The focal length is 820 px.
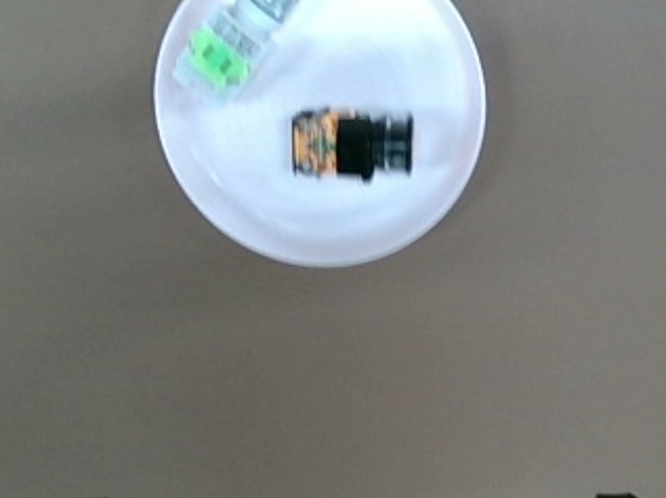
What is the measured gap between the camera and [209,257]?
19.98 inches

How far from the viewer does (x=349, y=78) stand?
462 millimetres

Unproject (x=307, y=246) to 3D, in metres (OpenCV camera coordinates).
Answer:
(-0.014, -0.002, 0.489)

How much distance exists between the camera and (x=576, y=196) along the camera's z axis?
0.470m

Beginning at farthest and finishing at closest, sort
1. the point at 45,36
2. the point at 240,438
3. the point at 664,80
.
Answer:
the point at 240,438
the point at 45,36
the point at 664,80

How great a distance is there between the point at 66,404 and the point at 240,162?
0.204 meters

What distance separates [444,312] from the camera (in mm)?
502

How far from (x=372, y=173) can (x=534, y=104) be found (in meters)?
0.102

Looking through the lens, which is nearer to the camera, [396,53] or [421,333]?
[396,53]

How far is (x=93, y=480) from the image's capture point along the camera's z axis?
567 millimetres

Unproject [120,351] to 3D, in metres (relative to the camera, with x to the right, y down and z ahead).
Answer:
(-0.134, 0.065, 0.534)

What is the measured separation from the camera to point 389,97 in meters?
0.462

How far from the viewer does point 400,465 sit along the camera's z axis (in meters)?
0.540

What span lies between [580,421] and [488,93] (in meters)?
0.220

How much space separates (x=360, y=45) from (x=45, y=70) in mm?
183

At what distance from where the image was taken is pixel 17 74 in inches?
19.02

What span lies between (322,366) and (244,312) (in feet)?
0.197

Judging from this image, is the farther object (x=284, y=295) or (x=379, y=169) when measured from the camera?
(x=284, y=295)

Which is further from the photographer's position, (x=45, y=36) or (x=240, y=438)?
(x=240, y=438)

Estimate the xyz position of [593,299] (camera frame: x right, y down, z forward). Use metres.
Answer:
(0.160, 0.031, 0.489)

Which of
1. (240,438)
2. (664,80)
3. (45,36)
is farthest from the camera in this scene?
(240,438)

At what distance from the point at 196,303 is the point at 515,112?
0.748 ft

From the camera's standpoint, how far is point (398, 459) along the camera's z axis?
0.538 m
